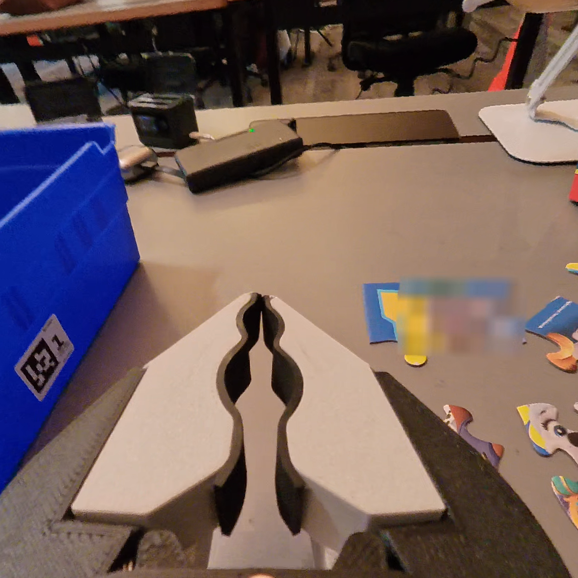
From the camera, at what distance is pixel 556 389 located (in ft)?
0.686

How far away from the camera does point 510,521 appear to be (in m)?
0.061

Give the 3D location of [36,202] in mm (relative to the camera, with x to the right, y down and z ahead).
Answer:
(-125, -41, 194)

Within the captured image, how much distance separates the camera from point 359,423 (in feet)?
0.259

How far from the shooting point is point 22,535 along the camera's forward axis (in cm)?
5.5

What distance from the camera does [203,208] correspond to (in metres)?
0.393

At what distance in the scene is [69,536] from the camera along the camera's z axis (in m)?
0.055

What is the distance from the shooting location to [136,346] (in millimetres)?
250

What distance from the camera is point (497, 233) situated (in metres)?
0.324

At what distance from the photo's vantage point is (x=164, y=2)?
1.499 metres

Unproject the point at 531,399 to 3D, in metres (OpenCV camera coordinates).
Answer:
(0.123, 0.059, 0.205)

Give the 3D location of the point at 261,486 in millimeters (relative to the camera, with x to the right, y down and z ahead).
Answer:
(-13, 93, 174)
